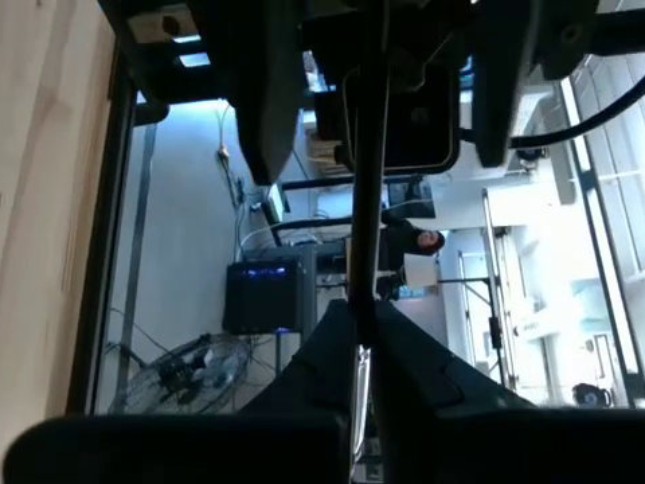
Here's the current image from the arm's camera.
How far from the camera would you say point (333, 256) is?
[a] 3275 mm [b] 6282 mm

a

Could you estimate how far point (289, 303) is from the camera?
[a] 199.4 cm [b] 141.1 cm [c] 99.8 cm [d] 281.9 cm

d

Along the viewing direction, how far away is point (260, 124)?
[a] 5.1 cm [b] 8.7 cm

b

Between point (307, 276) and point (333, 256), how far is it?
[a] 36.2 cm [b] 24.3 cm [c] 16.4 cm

a

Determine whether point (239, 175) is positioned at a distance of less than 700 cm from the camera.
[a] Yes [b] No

a

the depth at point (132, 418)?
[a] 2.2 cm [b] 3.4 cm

b

